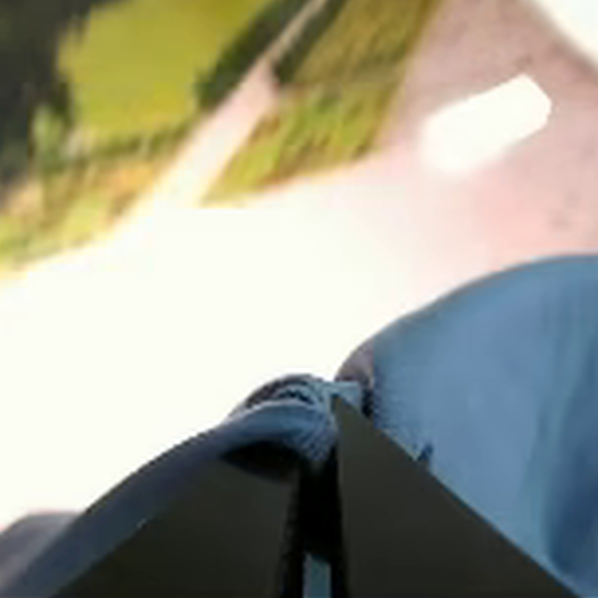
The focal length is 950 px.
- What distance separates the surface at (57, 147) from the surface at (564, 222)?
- 404 mm.
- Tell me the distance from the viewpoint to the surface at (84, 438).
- 532 mm.
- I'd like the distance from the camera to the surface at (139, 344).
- 562 mm.
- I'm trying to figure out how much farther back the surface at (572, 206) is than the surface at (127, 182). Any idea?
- 182 mm.
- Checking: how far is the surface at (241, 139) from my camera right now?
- 625 mm.
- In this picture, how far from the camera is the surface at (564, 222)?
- 750 mm.
